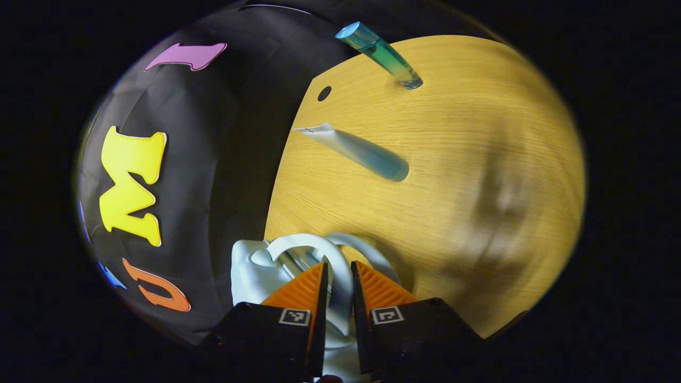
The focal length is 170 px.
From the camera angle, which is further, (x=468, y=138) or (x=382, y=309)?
(x=468, y=138)

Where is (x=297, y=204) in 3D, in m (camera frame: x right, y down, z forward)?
(-0.105, 0.029, 0.411)

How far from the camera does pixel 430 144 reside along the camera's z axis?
194mm

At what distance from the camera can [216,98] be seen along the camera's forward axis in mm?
299

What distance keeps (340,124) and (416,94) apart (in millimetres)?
178

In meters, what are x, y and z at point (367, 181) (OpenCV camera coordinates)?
(0.045, -0.022, 0.269)

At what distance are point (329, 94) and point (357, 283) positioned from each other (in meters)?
0.472

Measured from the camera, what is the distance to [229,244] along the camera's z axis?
42.3 centimetres

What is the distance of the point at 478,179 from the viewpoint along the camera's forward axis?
0.142 meters

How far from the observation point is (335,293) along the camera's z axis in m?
0.105

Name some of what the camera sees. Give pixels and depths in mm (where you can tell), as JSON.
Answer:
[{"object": "pale blue tube", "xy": [356, 151]}, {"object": "blue-green bottle", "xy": [380, 53]}, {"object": "small pale blue-white suitcase", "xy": [247, 271]}, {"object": "wooden table", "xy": [452, 159], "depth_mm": 169}]

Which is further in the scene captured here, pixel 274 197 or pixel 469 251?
pixel 274 197

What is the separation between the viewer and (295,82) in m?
0.434

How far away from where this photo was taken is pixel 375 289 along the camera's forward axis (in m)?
0.092

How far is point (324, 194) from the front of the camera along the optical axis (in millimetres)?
343

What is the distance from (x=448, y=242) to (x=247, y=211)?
19.68 inches

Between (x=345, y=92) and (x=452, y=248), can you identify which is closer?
(x=452, y=248)

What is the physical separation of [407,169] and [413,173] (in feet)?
0.034
